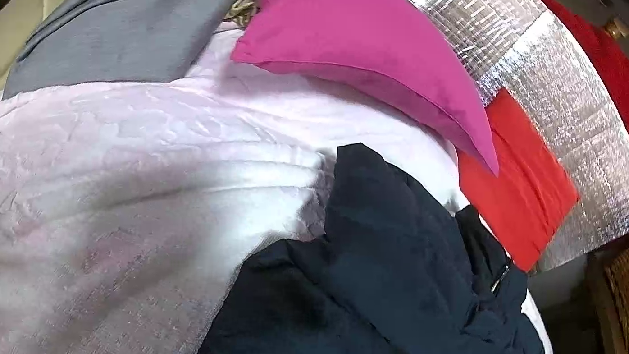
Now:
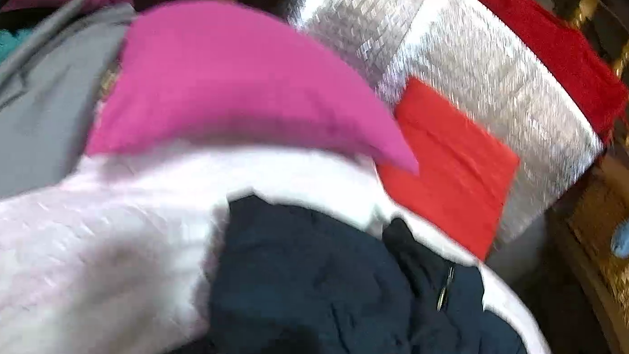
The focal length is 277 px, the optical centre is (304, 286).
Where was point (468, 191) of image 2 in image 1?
[528, 209]
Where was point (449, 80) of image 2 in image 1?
[536, 102]
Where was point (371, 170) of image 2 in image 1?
[455, 161]
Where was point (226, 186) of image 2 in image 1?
[335, 131]
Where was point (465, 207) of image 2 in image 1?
[521, 222]
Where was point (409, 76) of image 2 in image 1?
[500, 88]
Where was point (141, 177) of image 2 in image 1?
[254, 99]
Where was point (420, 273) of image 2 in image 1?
[482, 259]
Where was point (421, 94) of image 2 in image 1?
[508, 107]
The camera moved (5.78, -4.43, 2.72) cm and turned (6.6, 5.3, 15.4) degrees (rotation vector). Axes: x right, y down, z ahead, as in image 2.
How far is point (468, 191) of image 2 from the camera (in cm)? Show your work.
Same point in image 1: (528, 209)
Lens distortion: too large to triangulate
Estimated depth ≈ 61.4 cm
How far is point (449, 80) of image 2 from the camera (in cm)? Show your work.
Same point in image 1: (536, 102)
Lens distortion: too large to triangulate
Estimated depth ≈ 53.6 cm
